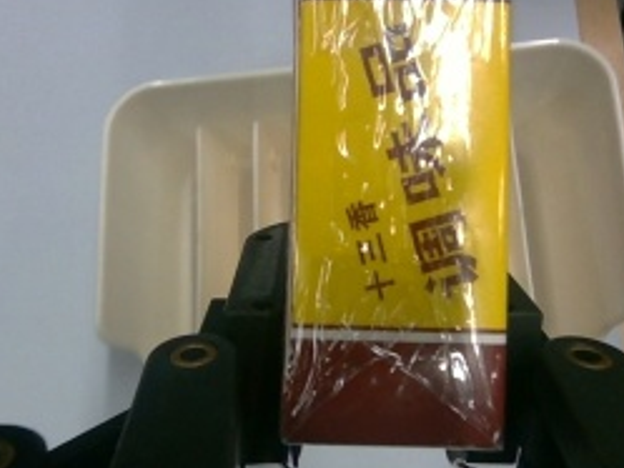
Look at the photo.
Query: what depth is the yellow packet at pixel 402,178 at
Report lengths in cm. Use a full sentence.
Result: From where the picture was taken, the yellow packet at pixel 402,178 is about 7.5 centimeters away.
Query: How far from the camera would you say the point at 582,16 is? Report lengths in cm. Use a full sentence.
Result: The point at 582,16 has a depth from the camera of 35.0 centimeters.
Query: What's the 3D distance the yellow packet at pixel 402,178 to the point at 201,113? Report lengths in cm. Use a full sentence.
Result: From the yellow packet at pixel 402,178 to the point at 201,113 it is 22.9 centimeters.
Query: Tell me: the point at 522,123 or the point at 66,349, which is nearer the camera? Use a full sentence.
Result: In the depth comparison of the point at 522,123 and the point at 66,349, the closer one is the point at 522,123.
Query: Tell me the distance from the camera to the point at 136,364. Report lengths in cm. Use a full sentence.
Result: Seen from the camera, the point at 136,364 lies at a depth of 32.8 centimeters.
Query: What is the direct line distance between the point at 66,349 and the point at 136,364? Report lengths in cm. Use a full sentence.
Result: The point at 66,349 and the point at 136,364 sit about 4.8 centimeters from each other.
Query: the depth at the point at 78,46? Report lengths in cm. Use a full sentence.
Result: The camera sees the point at 78,46 at a depth of 39.5 centimeters.
